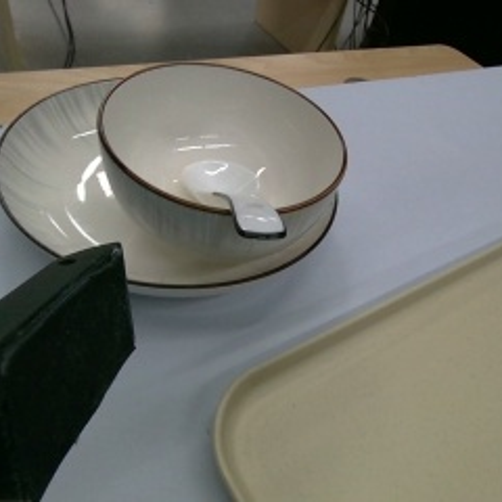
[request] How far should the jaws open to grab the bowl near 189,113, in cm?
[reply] 10.8
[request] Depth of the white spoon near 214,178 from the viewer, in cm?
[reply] 24.9
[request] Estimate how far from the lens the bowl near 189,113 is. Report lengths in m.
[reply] 0.246
